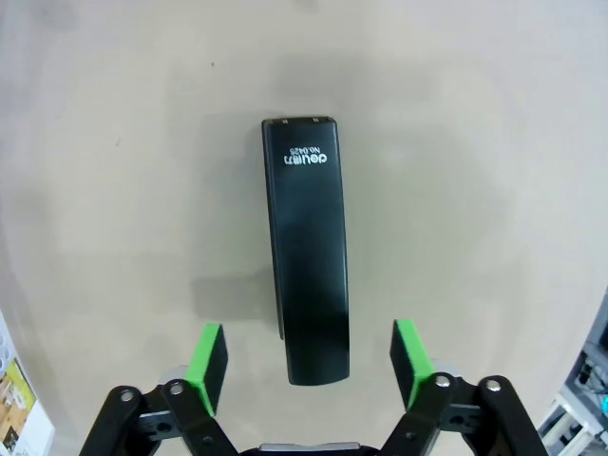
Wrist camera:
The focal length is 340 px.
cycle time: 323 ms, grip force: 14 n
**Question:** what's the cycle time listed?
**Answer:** 323 ms

**Question:** Compared with the black stapler located at x=306, y=237, is pixel x=418, y=257 farther from the camera?
**Answer:** yep

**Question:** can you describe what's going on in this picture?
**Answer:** a black stapler with white lettering lies on a plain, pale surface, seen from above. a black gripper with bright green pads on its two fingers reaches in from the bottom edge. there's a bit of colourful printed stuff at the lower left and some clutter at the lower right.

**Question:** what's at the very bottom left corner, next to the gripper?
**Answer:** something white with a colourful print

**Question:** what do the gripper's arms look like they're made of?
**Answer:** they look like black plastic or metal, held together with metal screws.

**Question:** Pixel x=128, y=315 or pixel x=309, y=191, which one's closer?
**Answer:** pixel x=309, y=191

